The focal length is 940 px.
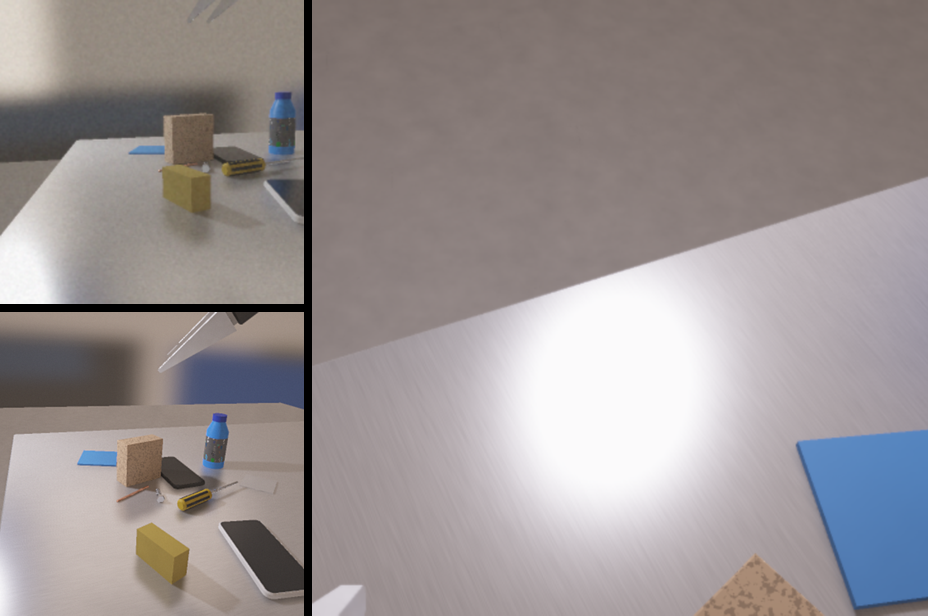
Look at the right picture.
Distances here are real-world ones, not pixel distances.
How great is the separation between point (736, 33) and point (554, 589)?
1.99m

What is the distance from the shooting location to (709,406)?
456 millimetres

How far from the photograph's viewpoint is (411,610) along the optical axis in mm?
370

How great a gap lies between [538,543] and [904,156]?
68.69 inches

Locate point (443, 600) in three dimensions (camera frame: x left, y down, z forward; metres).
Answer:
(0.071, 0.117, 0.375)

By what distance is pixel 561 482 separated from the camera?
0.42 meters

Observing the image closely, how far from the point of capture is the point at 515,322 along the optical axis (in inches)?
18.64

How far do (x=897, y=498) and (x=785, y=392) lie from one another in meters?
0.07

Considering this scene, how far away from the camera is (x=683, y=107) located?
77.63 inches

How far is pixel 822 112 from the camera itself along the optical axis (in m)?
2.03

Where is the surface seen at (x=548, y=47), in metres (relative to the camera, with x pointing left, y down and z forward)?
(0.156, -0.572, 2.050)

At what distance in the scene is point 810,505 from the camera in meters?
0.43

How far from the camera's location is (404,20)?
2040 mm

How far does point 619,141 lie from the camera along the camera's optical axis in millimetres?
1870

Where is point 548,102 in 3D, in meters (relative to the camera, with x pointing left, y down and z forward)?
(0.146, -0.423, 1.922)
